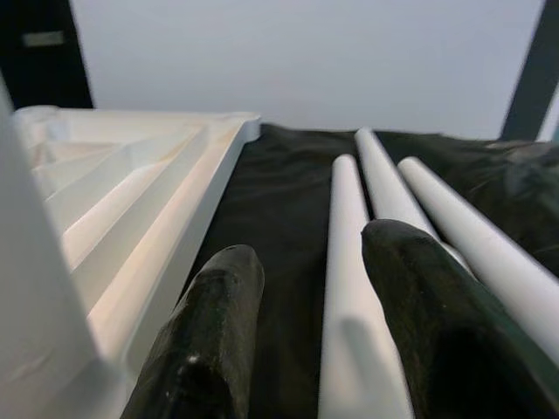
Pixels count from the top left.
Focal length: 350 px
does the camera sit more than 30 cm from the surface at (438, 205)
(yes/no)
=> No.
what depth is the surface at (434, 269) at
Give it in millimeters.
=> About 67 mm.
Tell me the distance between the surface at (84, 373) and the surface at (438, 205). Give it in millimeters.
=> Straight line: 228 mm.
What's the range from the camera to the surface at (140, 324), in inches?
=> About 5.6 in from the camera.
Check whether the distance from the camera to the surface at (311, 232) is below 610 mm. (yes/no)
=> Yes.
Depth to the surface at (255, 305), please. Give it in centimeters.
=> The depth is 8.8 cm.
